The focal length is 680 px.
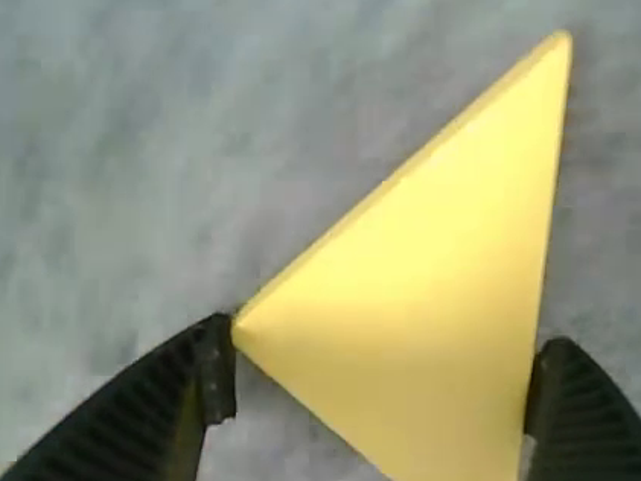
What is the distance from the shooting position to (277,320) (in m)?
0.115

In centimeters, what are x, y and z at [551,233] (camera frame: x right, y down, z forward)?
(3.9, -0.1, 11.8)

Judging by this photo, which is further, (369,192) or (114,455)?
(369,192)

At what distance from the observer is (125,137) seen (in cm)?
10.8

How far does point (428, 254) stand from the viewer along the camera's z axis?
4.27 inches

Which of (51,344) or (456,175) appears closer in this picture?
(456,175)

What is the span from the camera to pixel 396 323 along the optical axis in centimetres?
11.3

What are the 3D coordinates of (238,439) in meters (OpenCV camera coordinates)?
(-0.016, 0.039, 0.137)

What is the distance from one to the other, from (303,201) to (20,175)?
4.6 centimetres

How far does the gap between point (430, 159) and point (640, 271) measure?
1.87 inches

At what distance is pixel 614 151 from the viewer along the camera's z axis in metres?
0.112

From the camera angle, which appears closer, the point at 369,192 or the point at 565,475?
the point at 565,475

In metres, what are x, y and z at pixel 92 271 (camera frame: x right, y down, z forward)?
(-0.040, 0.005, 0.118)

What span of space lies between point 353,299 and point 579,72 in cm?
4.9

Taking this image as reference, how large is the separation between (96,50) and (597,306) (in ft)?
0.313

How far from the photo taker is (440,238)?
10.7 cm

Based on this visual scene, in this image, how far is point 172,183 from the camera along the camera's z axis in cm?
11.1

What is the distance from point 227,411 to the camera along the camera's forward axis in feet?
0.377

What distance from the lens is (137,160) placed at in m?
0.109

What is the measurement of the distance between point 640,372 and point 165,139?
9.7cm
